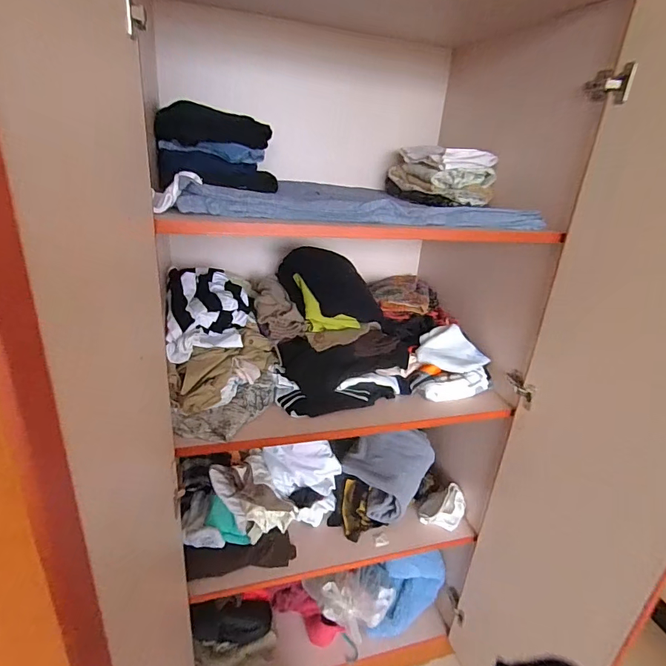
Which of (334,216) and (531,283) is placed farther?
(531,283)

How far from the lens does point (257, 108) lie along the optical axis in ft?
4.402

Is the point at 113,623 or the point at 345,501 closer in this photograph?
the point at 113,623

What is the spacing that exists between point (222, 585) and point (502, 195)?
1.318 m

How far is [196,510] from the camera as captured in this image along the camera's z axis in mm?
1169

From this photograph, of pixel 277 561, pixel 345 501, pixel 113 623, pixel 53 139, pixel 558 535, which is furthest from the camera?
pixel 345 501

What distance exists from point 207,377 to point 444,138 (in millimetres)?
1072

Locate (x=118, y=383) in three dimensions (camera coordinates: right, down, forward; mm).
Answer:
(-339, 80, 676)

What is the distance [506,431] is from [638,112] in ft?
2.437

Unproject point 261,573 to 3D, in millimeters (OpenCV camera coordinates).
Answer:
(-191, 643, 1137)

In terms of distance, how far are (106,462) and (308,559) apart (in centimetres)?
74.0

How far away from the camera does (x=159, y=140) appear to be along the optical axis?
3.069 ft

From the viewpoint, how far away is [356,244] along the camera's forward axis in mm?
1599

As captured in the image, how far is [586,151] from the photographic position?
32.79 inches

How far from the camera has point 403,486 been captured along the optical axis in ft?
4.020

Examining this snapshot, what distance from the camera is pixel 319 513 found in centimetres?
126.4

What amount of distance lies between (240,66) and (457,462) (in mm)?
1364

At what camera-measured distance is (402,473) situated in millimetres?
1236

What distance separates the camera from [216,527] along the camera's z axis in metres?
1.103

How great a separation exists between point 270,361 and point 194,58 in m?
0.851

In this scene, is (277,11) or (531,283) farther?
(277,11)

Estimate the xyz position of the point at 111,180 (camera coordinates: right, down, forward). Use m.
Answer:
(-0.282, -0.194, 0.548)

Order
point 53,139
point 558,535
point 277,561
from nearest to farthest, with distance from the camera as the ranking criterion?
1. point 53,139
2. point 558,535
3. point 277,561
